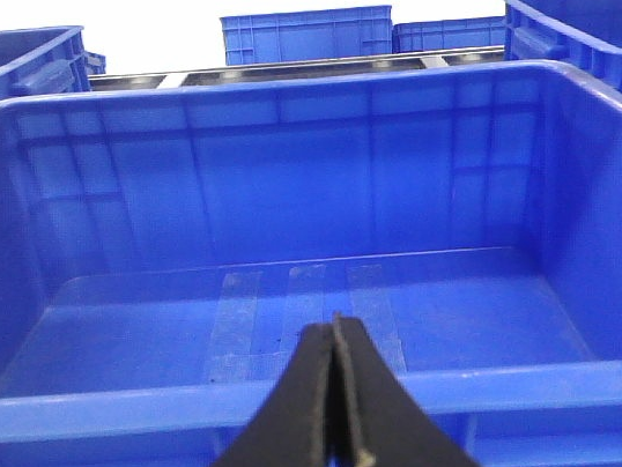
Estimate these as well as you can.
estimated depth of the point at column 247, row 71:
38.6 inches
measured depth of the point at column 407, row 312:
16.1 inches
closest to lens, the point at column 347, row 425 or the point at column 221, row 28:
the point at column 347, row 425
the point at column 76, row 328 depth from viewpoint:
16.9 inches
